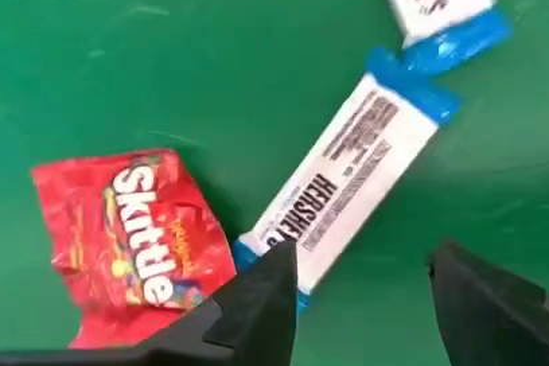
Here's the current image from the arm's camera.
From the camera's view, relative to the red packet, the white-and-blue bar is on the right.
the on-screen vertical direction for getting the red packet to the white-and-blue bar is up
